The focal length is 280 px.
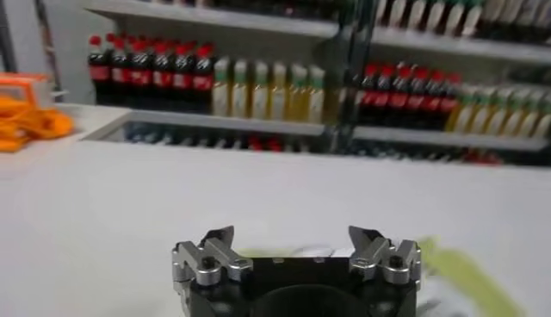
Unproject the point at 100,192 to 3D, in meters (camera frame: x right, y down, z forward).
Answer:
(-0.253, 0.044, 0.399)

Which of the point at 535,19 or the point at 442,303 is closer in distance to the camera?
the point at 442,303

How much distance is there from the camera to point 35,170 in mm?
439

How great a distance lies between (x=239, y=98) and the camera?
104.6cm

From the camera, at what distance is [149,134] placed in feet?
3.832

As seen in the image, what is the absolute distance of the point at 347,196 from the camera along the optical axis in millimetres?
461

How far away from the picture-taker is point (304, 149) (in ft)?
4.152

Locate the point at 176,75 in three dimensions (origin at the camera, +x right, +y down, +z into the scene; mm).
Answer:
(-359, -301, 989)

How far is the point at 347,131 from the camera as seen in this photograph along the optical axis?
103.9cm

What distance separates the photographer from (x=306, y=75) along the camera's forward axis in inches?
41.68

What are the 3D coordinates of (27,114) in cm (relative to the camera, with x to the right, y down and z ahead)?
(-49.5, -9.3, 55.1)

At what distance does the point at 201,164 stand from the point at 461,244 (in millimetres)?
420

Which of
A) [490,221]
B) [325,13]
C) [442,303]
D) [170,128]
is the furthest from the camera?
[170,128]

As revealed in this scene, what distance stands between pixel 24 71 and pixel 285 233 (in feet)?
5.861

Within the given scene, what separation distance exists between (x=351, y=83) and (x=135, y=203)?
0.798 metres

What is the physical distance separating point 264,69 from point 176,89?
0.324 metres

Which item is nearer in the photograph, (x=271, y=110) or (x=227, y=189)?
(x=227, y=189)

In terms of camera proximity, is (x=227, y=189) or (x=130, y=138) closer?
(x=227, y=189)

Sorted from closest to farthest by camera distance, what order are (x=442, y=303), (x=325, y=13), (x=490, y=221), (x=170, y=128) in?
(x=442, y=303), (x=490, y=221), (x=325, y=13), (x=170, y=128)

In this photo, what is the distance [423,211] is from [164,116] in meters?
0.905

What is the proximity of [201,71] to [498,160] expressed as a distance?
1.386m

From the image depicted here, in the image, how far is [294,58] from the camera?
50.35 inches

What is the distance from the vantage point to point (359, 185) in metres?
0.501
